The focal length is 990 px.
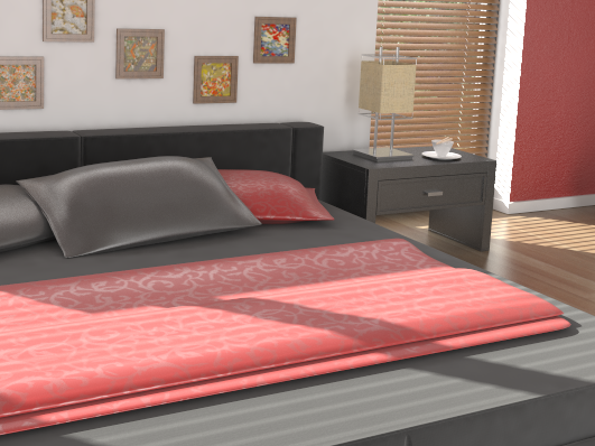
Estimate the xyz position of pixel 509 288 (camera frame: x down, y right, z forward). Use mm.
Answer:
(186, 604, 2847)

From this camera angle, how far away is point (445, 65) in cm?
512

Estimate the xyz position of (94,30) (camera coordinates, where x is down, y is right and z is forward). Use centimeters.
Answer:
(-75, -79, 386)

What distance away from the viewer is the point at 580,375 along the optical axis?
237 centimetres

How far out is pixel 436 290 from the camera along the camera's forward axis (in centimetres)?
279

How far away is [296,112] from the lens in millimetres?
4411

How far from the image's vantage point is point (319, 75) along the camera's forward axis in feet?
14.5

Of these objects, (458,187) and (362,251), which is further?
(458,187)

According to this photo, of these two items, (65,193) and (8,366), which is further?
(65,193)

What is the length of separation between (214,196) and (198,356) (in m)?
1.25

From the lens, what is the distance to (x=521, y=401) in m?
2.21

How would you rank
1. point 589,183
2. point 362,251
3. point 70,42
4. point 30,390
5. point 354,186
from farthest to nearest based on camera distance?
point 589,183
point 354,186
point 70,42
point 362,251
point 30,390

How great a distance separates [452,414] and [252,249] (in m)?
1.29

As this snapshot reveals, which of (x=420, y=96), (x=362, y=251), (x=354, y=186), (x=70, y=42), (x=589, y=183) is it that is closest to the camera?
(x=362, y=251)

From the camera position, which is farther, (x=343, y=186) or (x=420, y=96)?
(x=420, y=96)

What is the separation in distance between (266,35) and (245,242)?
1.23m

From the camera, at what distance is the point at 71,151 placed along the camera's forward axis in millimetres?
3743

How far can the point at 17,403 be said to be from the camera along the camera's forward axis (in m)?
2.00

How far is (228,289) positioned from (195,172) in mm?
786

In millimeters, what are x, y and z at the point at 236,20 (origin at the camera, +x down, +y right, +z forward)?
(-854, -256, 4155)

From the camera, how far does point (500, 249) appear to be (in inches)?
182

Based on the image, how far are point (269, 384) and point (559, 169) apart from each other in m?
3.61

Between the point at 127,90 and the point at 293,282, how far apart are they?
1.48m
